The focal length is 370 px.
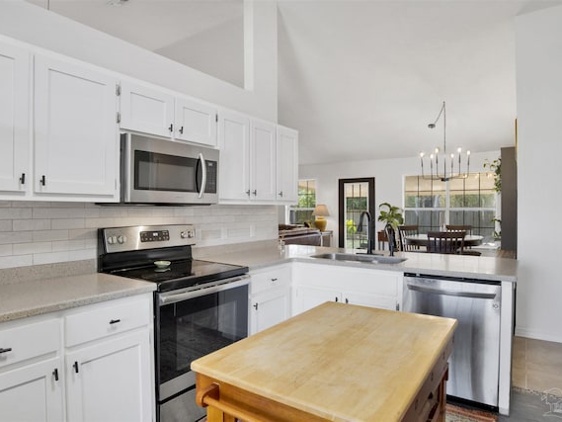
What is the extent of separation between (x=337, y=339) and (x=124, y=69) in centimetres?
230

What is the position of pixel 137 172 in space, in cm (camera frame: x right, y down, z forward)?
(-89, -24, 229)

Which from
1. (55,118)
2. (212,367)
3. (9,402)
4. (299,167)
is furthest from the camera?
(299,167)

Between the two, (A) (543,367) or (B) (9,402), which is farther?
(A) (543,367)

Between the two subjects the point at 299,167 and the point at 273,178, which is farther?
the point at 299,167

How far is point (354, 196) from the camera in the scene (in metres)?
8.93

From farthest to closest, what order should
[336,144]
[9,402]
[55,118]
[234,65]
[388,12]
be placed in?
[336,144] > [234,65] > [388,12] > [55,118] > [9,402]

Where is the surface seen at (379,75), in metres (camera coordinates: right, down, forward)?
(1.38, -1.90, 5.21)

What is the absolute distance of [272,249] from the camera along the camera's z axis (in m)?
3.76

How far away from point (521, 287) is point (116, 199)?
3899 millimetres

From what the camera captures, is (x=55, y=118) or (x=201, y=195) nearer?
(x=55, y=118)

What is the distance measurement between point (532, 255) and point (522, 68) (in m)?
1.89

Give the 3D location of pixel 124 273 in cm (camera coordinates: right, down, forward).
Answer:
(-100, 40, 238)

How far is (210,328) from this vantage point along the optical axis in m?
2.34

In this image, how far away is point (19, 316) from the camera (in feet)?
4.87

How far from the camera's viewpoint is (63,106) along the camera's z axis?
1958mm

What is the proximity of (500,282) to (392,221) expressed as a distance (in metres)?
5.66

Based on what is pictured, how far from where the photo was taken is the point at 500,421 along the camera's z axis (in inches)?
88.7

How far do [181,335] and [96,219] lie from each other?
0.95m

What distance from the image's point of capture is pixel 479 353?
2.34 m

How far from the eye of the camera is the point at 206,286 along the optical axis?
7.51 ft

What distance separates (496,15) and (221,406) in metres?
4.40

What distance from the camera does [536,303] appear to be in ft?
12.2
